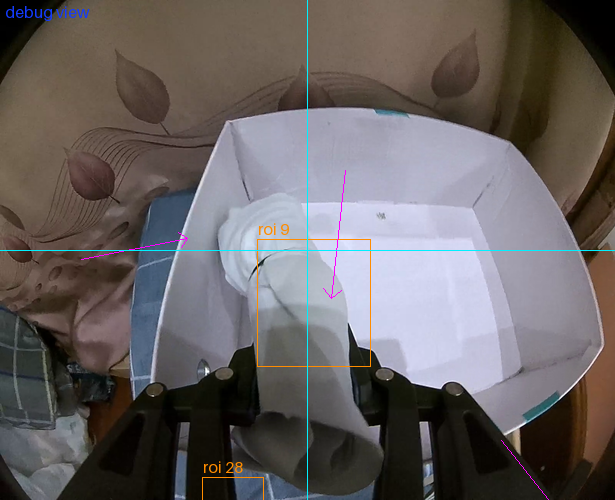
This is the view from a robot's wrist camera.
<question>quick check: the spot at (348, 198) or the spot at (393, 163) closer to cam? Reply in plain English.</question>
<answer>The closer one is the spot at (393, 163).</answer>
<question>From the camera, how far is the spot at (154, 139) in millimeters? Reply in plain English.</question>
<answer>192 mm from the camera.</answer>
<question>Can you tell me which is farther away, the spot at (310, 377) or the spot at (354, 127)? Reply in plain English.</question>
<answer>The spot at (354, 127) is deeper.</answer>
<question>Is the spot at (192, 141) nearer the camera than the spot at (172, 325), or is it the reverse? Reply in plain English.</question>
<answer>Should be the spot at (172, 325).</answer>
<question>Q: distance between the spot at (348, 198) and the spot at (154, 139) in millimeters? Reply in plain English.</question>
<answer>Around 223 mm.</answer>
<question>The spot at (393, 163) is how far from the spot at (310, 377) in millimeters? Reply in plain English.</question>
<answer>Just about 200 mm.</answer>
